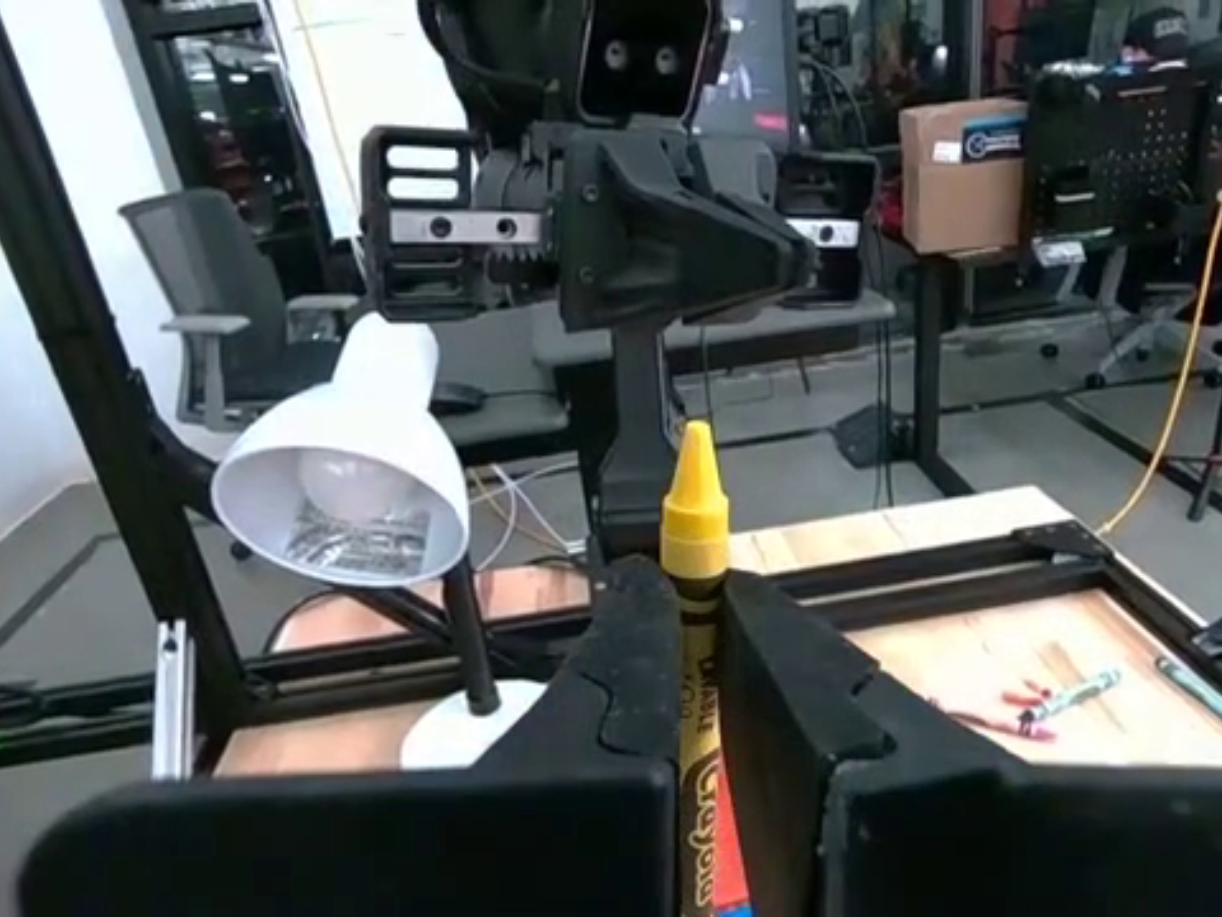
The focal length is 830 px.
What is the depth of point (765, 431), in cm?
316.3
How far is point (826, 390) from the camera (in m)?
3.47
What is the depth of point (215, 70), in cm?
314.8
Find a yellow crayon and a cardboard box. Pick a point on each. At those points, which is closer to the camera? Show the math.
Yellow crayon: pixel (696, 551), depth: about 10.0 cm
Cardboard box: pixel (961, 136), depth: about 212.5 cm
Depths: 10.0 < 212.5
Closer: yellow crayon
